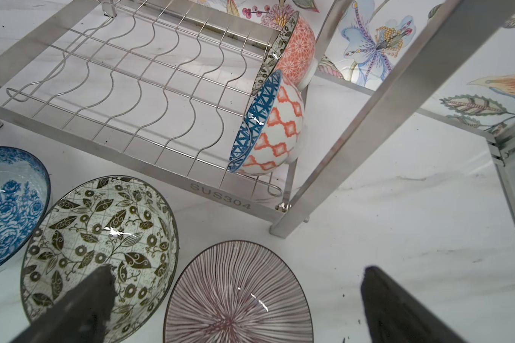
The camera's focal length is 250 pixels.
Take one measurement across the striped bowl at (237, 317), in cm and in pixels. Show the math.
True span ≈ 11.3 cm
Edges: (166, 307), (308, 307)
Apparent span = 308 − 166 = 142 px
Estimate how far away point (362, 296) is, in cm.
9.7
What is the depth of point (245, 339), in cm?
22.3
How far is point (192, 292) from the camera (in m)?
0.212
